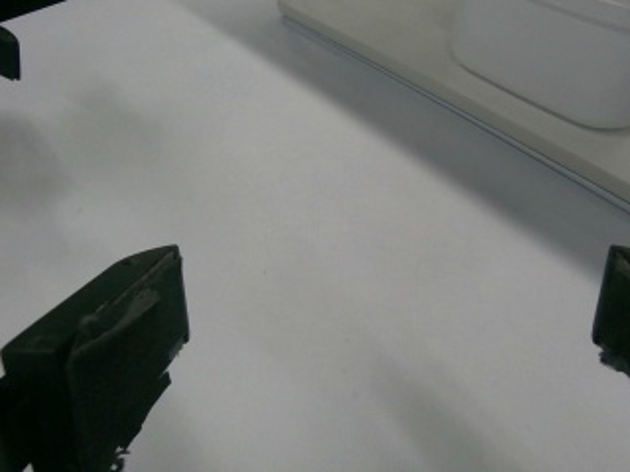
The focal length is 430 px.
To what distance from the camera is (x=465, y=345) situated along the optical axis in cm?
16.8

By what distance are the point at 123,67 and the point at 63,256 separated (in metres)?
0.17

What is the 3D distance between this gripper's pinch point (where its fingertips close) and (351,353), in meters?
0.07

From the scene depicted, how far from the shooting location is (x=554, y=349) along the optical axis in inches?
6.36

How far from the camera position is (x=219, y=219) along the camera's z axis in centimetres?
22.3

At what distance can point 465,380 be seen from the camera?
0.524ft

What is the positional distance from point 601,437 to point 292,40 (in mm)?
302

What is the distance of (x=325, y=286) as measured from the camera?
19.3 centimetres

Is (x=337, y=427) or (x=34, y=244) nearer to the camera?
(x=337, y=427)

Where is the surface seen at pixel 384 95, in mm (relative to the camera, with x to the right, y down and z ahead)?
(45, -89, 267)

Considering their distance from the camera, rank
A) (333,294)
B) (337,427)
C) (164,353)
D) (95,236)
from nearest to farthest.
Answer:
(164,353)
(337,427)
(333,294)
(95,236)

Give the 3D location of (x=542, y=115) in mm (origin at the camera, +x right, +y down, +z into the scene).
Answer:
(120, -64, 216)

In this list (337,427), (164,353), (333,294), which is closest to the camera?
(164,353)

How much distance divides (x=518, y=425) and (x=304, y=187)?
14.7 cm

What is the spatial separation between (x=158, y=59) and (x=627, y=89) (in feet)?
0.97

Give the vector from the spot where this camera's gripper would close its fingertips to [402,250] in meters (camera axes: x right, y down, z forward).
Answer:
(0.023, 0.000, 0.087)

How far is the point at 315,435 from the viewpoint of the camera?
0.16 meters

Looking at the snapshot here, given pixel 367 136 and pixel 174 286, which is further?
pixel 367 136

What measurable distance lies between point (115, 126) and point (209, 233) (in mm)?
116

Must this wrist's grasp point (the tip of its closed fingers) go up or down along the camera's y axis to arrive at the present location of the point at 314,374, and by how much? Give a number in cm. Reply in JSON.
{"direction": "down", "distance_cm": 4.8}

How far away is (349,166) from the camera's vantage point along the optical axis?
23.5cm

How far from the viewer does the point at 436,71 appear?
0.25 metres

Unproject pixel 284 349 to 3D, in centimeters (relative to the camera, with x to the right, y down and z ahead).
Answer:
(-1.2, 4.7, 17.8)

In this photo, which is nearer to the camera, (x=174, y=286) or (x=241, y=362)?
(x=174, y=286)

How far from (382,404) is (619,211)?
0.15 m

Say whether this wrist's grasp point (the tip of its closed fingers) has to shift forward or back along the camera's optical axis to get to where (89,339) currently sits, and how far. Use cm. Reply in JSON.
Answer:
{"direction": "back", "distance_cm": 4.7}

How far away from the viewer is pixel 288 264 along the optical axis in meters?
0.20
